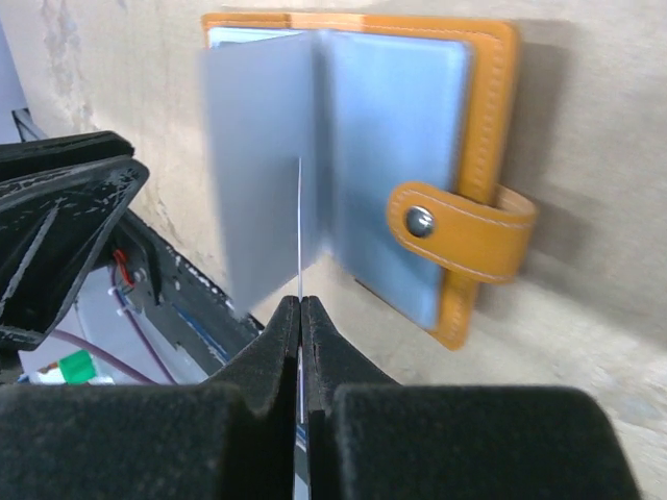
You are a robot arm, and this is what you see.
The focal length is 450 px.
- Camera-to-pixel (72,251) range? Roughly is fine.
- 174 millimeters.
- depth of pixel (93,89)
Roughly is fine.
- Close to 360 millimeters.
- If you measured from the camera, would pixel (264,224) or pixel (470,89) be closer?
- It looks like pixel (470,89) is nearer.
- How far apart are pixel (264,224) and pixel (470,89) in real space, point to point? Roughly is fine.
- Straight line: 87 millimeters.
